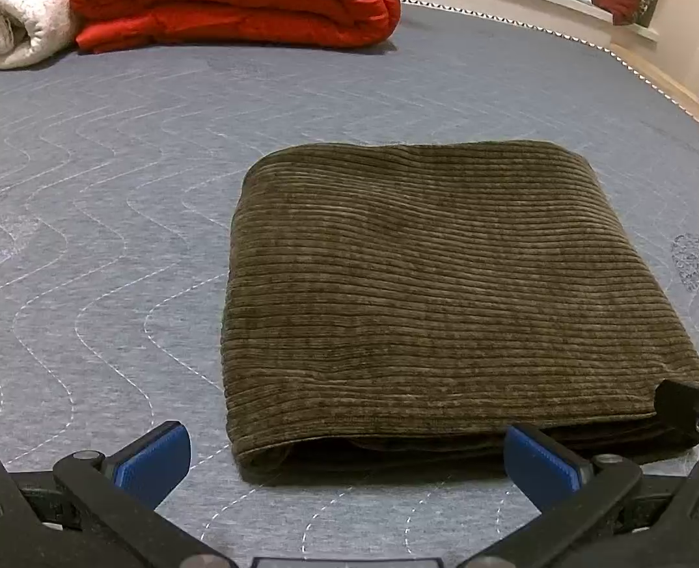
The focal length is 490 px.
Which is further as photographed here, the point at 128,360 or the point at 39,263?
the point at 39,263

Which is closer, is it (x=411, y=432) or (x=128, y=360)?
(x=411, y=432)

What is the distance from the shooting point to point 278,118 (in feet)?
1.831

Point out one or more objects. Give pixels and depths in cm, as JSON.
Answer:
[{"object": "grey quilted mattress", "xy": [39, 240], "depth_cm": 35.3}, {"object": "pants", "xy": [429, 292], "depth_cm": 27.8}]

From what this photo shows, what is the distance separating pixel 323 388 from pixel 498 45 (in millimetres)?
1059

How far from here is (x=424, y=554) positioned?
220 millimetres

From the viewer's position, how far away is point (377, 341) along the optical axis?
247 millimetres

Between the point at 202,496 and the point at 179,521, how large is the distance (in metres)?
0.019

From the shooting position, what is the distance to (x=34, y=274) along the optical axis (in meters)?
0.326

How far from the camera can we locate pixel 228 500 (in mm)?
229

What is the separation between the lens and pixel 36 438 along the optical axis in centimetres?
23.2

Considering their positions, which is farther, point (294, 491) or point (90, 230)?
point (90, 230)

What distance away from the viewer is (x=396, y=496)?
0.798ft

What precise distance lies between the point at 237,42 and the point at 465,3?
80.3 centimetres

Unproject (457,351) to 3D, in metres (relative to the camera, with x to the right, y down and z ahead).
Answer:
(0.057, 0.035, 0.249)

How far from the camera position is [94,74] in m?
0.634

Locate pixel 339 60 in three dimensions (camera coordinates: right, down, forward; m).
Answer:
(-0.017, -0.374, 0.750)

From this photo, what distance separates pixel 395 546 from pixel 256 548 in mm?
71
